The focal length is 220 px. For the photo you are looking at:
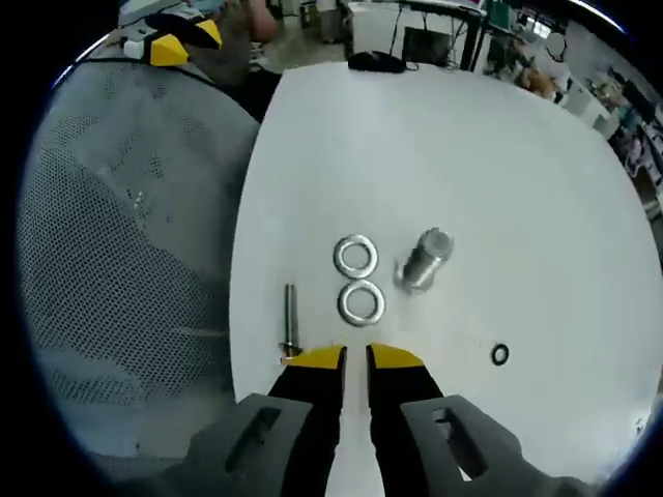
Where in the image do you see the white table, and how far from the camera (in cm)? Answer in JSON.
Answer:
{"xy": [436, 136], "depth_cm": 23.2}

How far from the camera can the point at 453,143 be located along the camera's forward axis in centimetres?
22.7

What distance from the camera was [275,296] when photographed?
0.17 metres

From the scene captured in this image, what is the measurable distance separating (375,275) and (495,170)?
0.20 m

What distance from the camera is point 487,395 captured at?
0.12 m

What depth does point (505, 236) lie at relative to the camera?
17.7cm

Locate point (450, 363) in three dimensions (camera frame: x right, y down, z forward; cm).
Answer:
(8.3, 9.1, 14.1)

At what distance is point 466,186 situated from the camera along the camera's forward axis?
0.20 meters

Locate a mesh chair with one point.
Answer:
(124, 260)

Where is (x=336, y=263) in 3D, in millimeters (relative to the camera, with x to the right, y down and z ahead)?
(-7, 12, 178)

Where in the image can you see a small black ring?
(500, 353)

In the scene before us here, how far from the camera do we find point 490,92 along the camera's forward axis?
0.966ft

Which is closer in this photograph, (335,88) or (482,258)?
(482,258)

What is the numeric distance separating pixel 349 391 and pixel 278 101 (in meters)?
0.39

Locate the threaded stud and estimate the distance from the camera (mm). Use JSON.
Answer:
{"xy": [424, 260], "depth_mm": 114}

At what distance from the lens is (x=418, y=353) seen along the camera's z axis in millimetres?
148

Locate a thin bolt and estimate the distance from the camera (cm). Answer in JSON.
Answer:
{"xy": [290, 323], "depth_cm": 16.1}

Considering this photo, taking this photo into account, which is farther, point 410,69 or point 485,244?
point 410,69

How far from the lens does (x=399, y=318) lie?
15.9 centimetres

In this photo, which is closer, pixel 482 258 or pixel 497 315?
pixel 497 315

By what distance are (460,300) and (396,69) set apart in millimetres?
402

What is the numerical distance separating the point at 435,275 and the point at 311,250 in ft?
0.35
